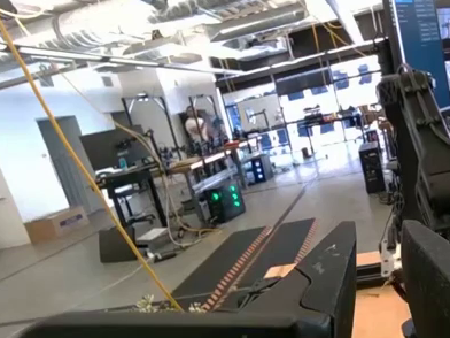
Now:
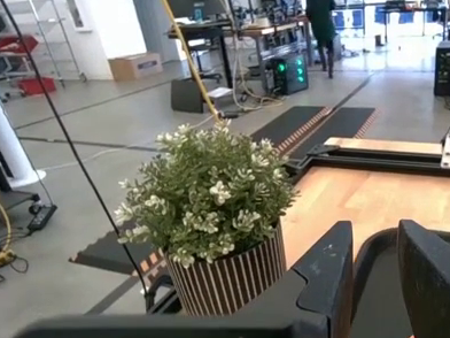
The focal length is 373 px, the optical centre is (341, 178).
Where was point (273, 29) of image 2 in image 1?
[202, 162]
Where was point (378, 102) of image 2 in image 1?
[316, 211]
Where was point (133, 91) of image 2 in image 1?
[56, 251]
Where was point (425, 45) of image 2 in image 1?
[348, 149]
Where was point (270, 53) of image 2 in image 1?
[202, 185]
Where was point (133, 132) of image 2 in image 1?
[57, 298]
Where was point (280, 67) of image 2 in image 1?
[214, 196]
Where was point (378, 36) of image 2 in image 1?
[304, 148]
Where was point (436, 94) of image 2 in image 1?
[369, 192]
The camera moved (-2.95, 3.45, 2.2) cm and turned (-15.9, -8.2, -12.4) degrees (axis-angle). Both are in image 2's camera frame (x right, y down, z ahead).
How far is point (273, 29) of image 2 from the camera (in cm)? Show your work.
Same point in image 1: (202, 162)
Lens distortion: small
Corrected for the turn = (202, 162) rotated by (15.9, 8.2, 12.4) degrees = (272, 33)
Disparity in y = 33 - 29 = 4 px, too small to triangulate
Estimated depth: about 414.9 cm
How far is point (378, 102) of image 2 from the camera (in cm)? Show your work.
Same point in image 1: (316, 211)
Lens distortion: small
Corrected for the turn = (316, 211) rotated by (15.9, 8.2, 12.4) degrees = (374, 107)
Disparity in y = 107 - 102 = 5 px, too small to triangulate
Estimated depth: about 391.9 cm
